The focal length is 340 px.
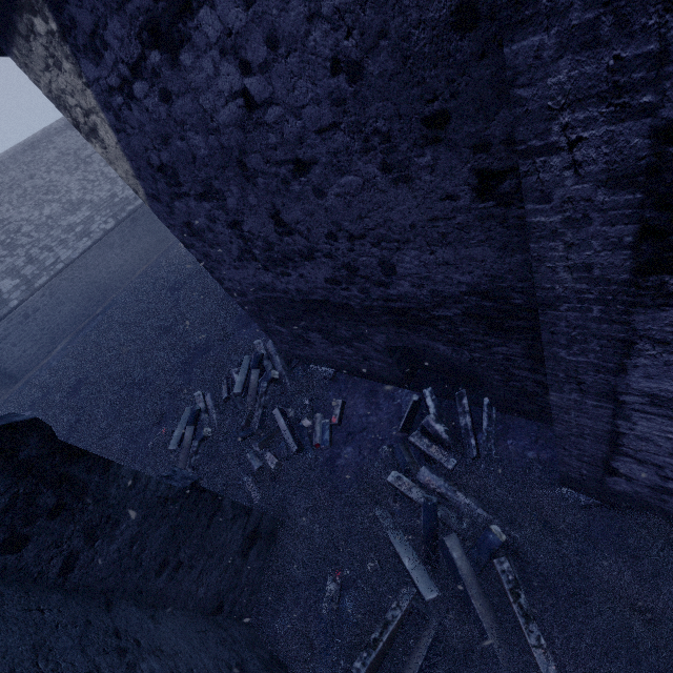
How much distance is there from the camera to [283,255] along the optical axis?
4621 mm

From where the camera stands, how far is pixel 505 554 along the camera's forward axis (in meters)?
3.94

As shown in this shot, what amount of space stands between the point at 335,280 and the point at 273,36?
8.37ft

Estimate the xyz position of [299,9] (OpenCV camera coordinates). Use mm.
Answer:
(-238, -2081, 2145)

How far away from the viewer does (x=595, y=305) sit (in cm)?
191

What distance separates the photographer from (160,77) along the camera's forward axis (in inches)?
127

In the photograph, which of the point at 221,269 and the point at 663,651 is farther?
the point at 221,269

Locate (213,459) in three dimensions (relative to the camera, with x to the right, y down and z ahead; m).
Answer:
(-2.69, 2.69, 7.39)

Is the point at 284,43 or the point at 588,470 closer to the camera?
the point at 284,43

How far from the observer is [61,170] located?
22.1 m

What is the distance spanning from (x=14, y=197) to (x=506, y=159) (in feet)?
95.4

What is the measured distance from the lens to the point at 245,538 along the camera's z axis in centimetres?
471

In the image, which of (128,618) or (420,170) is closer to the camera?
(420,170)

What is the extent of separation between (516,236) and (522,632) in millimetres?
3844

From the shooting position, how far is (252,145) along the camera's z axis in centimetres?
329

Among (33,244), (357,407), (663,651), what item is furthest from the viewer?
(33,244)

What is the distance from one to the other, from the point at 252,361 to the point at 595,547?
6.82m

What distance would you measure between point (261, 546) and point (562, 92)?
18.9 ft

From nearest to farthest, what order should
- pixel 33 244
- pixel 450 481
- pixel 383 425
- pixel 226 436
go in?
pixel 450 481
pixel 383 425
pixel 226 436
pixel 33 244

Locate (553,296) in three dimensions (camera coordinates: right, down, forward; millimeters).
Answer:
(1298, -242, 2012)

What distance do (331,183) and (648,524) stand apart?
15.3 feet

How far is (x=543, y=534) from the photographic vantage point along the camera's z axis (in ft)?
12.7

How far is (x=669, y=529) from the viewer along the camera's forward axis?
3.38 metres
